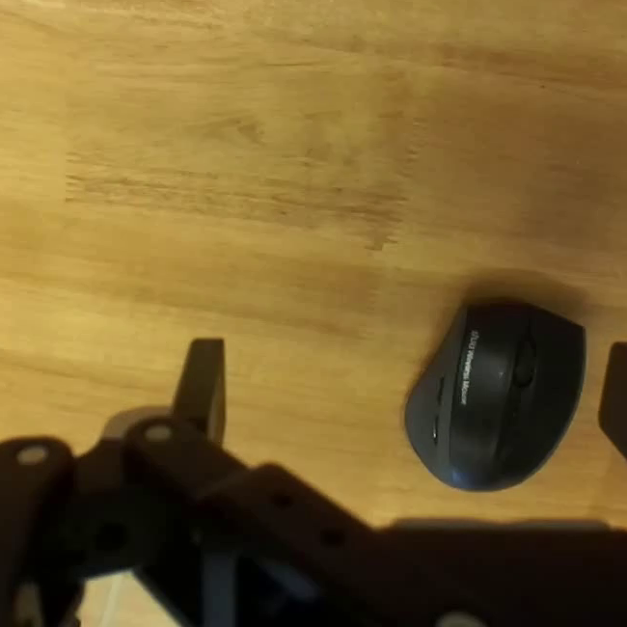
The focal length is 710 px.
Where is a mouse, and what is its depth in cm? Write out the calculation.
Position in the image: (487, 405)
Edges: (432, 355), (563, 435)
Span in pixels = sqrt((563 - 432)^2 + (435 - 355)^2) = 153 px
Real span ≈ 6.6 cm
Distance = focal length * real span / span in pixels = 710 * 6.6 / 153 = 30.6 cm
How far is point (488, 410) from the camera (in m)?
0.299
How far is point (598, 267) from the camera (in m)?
0.293
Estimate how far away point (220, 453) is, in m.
0.110
